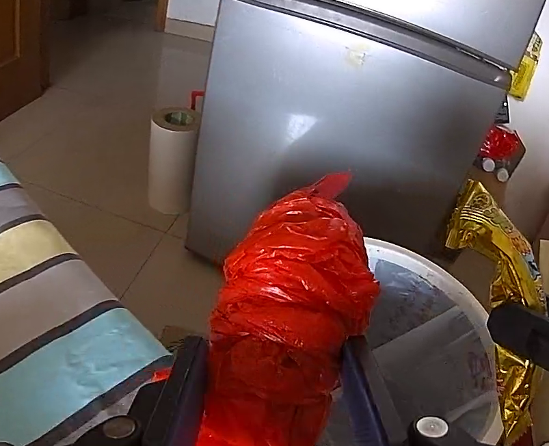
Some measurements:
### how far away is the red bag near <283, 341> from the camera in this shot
about 0.106m

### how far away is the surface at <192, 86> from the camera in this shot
about 1.748m

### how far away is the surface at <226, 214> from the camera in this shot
about 0.844m

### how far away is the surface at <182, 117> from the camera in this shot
about 1.001m

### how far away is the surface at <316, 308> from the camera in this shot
about 0.112m

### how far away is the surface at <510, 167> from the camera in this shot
about 0.948m

